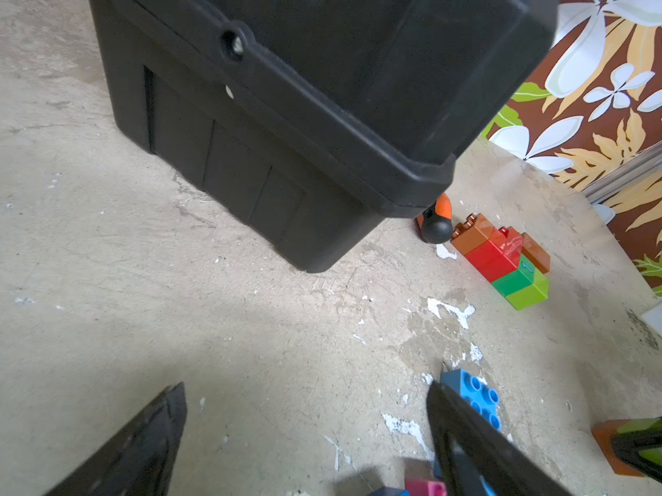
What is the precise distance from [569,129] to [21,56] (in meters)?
0.85

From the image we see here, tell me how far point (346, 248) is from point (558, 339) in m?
0.29

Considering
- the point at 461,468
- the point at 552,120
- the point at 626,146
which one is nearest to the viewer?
the point at 461,468

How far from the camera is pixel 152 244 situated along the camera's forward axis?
0.16 metres

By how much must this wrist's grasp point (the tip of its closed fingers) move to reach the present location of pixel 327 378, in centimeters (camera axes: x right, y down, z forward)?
(0.5, 2.7, 7.9)

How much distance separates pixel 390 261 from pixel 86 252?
0.718ft

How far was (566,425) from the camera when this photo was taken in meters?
0.26

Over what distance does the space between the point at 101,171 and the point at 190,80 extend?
0.298ft

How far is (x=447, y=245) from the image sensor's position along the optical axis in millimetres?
314

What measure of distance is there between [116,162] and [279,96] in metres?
0.14

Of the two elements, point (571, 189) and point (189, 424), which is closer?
point (189, 424)

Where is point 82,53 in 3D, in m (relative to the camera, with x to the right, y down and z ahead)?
(-0.199, -0.146, 0.205)

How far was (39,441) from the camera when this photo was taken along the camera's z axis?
0.338 feet

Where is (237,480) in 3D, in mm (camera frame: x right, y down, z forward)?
(-44, 102, 129)

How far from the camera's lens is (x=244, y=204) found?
0.18 meters

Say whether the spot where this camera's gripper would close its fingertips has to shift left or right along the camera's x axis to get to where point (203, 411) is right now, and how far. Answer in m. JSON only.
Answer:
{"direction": "left", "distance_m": 0.056}

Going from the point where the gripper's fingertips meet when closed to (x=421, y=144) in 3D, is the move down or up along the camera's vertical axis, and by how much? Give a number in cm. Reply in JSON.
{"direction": "up", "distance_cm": 8.7}

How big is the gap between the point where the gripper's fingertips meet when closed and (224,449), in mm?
71

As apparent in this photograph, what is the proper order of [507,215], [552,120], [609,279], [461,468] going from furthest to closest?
[552,120]
[609,279]
[507,215]
[461,468]

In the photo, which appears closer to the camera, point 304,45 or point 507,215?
point 304,45

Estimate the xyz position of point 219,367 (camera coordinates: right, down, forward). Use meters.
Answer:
(-0.061, 0.061, 0.148)

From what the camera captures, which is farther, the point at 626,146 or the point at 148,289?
the point at 626,146

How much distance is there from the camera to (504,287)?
1.013 feet

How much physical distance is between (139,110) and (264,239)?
108 mm

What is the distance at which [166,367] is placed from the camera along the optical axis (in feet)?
0.45

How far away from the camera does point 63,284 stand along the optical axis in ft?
0.43

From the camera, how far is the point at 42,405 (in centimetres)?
10.8
